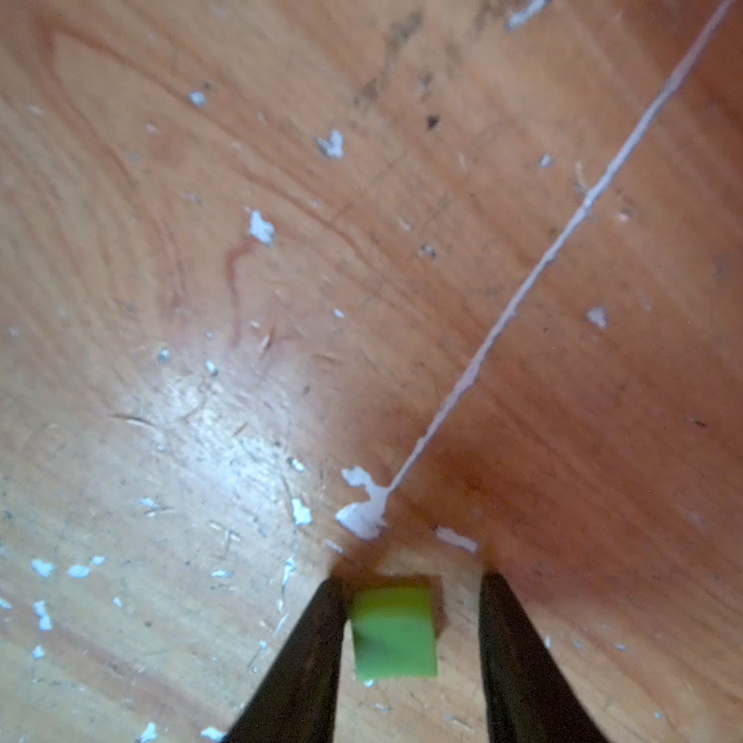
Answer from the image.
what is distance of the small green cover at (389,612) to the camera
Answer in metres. 0.092
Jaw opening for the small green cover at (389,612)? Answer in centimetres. 1.8
